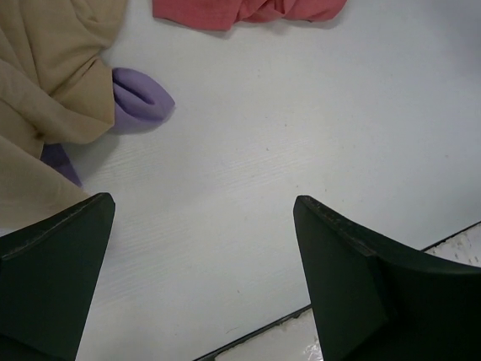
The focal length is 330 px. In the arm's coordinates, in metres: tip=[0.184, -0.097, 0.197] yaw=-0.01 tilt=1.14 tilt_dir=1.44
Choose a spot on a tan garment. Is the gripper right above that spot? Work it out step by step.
Tan garment: at (33, 19)
Going straight down, the gripper lands at: (161, 225)
Error right in the image ≈ -0.123 m
Error up in the image ≈ 0.166 m
Image right, in the arm's axes = (cos(yaw), sin(yaw)) = (cos(-0.01), sin(-0.01)) = (1.000, -0.010)
Image up, in the arm's axes = (-sin(yaw), cos(yaw)) = (0.010, 1.000)
Move = error right × image right + error up × image up = -0.123 × (1.000, -0.010) + 0.166 × (0.010, 1.000) = (-0.121, 0.167) m
Target = tip + move = (0.184, -0.097) + (-0.121, 0.167) = (0.063, 0.070) m
Length of the move = √((-0.121)² + 0.167²) = 0.206 m
Lined up (within 0.02 m)? 0.206 ≥ 0.02, so no
